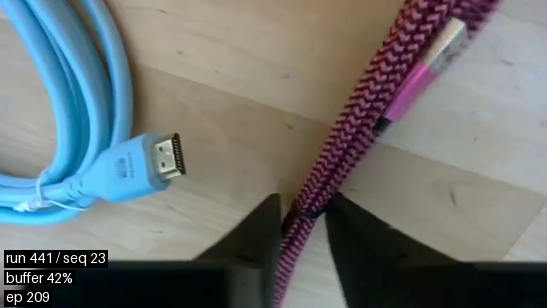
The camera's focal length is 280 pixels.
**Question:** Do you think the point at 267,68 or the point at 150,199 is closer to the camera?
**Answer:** The point at 267,68.

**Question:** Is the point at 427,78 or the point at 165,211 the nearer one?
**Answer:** The point at 427,78.

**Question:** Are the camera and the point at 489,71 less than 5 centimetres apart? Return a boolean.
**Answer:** False

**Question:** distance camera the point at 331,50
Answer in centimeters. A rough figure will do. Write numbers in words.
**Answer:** Nine centimetres.

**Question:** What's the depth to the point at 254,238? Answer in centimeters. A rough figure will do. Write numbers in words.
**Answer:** Seven centimetres.

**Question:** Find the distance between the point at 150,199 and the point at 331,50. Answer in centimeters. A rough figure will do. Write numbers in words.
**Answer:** Ten centimetres.

